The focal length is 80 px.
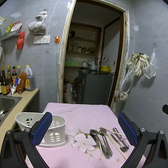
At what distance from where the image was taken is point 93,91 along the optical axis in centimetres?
129.5

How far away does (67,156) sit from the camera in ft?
0.64

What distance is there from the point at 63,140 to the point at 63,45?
0.76 metres

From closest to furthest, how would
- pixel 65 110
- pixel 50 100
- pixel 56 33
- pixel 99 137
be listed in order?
pixel 99 137, pixel 65 110, pixel 56 33, pixel 50 100

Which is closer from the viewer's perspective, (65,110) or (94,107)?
(65,110)

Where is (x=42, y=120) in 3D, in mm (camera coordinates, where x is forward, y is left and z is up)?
(78, 50, -43)

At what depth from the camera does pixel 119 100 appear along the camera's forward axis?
2.902ft

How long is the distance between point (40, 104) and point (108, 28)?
2015 millimetres

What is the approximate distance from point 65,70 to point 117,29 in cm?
153.5

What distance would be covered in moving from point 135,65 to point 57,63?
0.80m

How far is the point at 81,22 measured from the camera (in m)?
1.62

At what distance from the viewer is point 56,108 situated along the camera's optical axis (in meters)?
0.48

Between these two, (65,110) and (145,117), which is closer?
(65,110)

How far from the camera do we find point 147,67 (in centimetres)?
55.7

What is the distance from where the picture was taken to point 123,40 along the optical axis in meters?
0.81

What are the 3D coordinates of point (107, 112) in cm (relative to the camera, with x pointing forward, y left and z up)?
(51.2, -16.7, -20.0)

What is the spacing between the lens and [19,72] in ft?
2.07
